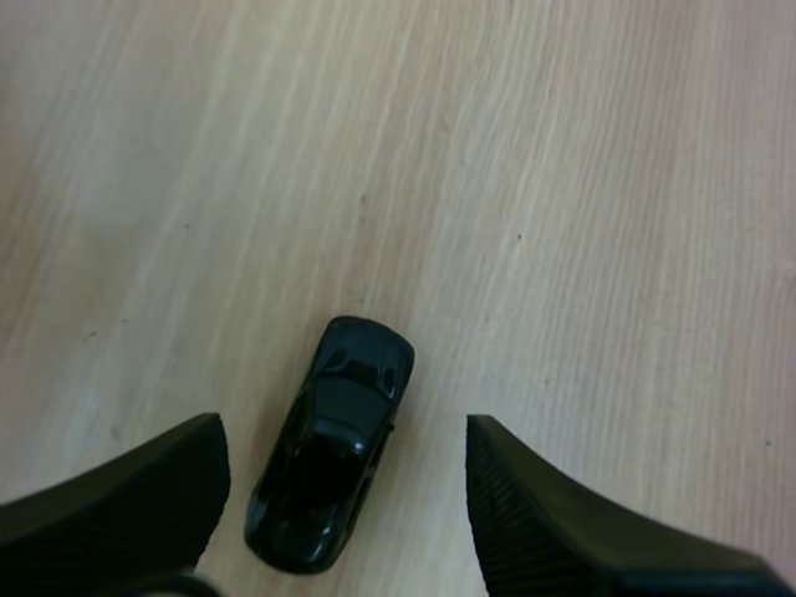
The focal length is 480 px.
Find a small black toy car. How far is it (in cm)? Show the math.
Position in the image: (307, 498)
Edge pixels: (278, 568), (384, 325)
Apparent size = √((384 − 278)² + (568 − 325)²) = 265 px
Real size ≈ 6.8 cm
Distance from the camera = focal length × real size / apparent size = 480 × 6.8 / 265 = 12.3 cm
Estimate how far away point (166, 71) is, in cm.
14.6
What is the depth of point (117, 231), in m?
0.139
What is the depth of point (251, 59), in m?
0.151
